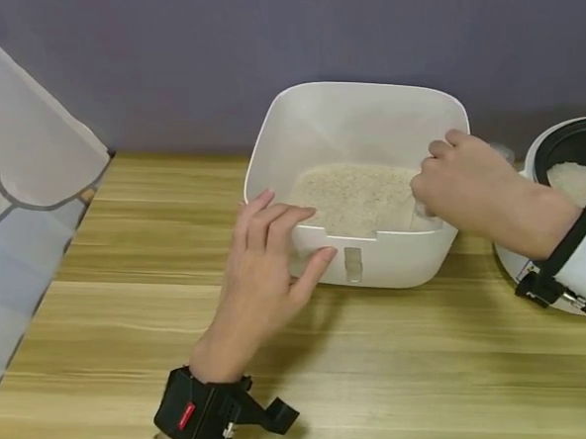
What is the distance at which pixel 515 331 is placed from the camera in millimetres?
487

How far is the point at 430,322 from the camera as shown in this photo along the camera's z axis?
51.5 centimetres

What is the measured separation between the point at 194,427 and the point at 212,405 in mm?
22

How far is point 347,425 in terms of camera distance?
473 mm

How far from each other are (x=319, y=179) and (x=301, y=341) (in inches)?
9.31

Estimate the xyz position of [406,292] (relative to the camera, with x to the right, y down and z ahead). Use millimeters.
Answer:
(140, 100, 540)

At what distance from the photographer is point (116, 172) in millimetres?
724

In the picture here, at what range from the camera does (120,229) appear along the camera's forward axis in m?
0.652

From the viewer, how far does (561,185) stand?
0.466 meters

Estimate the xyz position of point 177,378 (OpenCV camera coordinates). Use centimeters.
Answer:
(-9.6, 15.1, 41.2)

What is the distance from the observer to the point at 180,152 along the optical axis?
74.7cm

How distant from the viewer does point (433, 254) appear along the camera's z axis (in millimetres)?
451

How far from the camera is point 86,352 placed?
1.850 feet

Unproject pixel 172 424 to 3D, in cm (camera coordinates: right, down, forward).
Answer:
(-9.4, 18.1, 38.6)

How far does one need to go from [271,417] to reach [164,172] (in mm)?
447
